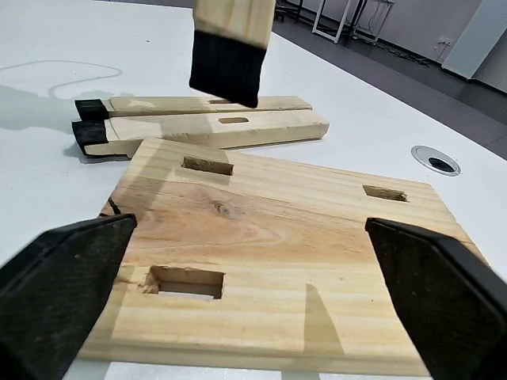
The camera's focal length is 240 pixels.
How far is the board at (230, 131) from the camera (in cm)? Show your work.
Actual size ≈ 23.6 cm
Edge pixels: (76, 139), (328, 126)
Size in pixels = √((328 - 76)² + (139 - 126)²) = 252 px
Depth = focal length · actual size / size in pixels = 240 · 23.6 / 252 = 22.5 cm
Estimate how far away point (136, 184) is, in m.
0.146
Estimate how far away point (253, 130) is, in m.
0.232
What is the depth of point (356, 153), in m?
0.270
